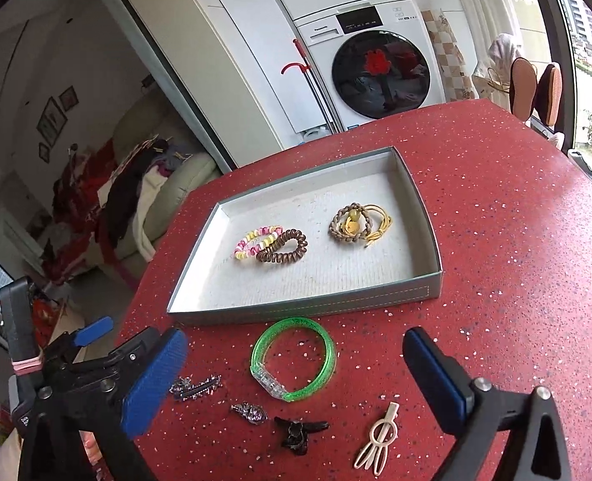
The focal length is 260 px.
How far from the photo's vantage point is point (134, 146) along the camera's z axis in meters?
1.438

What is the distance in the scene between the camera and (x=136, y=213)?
1033 mm

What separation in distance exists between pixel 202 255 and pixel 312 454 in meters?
0.290

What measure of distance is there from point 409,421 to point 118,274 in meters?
1.527

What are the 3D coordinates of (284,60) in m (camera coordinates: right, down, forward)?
(-0.057, -0.915, 1.067)

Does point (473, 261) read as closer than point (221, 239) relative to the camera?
Yes

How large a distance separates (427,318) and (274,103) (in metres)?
1.295

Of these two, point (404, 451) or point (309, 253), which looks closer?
point (404, 451)

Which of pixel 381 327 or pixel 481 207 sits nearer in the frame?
pixel 381 327

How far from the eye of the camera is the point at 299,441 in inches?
5.49

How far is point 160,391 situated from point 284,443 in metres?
0.120

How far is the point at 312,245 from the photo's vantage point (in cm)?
29.0

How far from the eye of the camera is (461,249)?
0.675 feet

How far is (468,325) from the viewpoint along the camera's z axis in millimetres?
158

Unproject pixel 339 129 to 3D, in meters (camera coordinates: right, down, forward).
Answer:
(0.217, -0.560, 1.203)

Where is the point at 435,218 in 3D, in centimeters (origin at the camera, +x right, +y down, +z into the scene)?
(14.8, -2.6, 24.4)

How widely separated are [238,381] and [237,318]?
0.210ft

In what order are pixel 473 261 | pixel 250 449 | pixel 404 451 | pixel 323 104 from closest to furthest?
pixel 404 451 < pixel 250 449 < pixel 473 261 < pixel 323 104

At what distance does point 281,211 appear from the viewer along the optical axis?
0.368 m

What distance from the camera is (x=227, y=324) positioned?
26.1cm

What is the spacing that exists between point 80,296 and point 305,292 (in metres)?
3.144

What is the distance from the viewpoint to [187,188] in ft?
3.247

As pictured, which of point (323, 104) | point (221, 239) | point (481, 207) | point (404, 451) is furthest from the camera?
point (323, 104)
